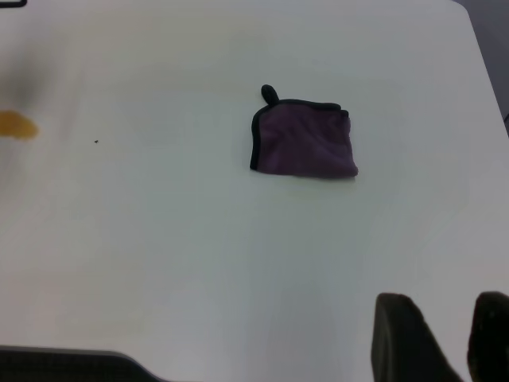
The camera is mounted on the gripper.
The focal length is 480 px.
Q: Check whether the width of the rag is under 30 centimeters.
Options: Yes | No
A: Yes
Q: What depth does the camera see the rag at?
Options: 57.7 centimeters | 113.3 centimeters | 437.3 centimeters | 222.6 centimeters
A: 57.7 centimeters
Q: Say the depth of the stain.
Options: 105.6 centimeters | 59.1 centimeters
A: 59.1 centimeters
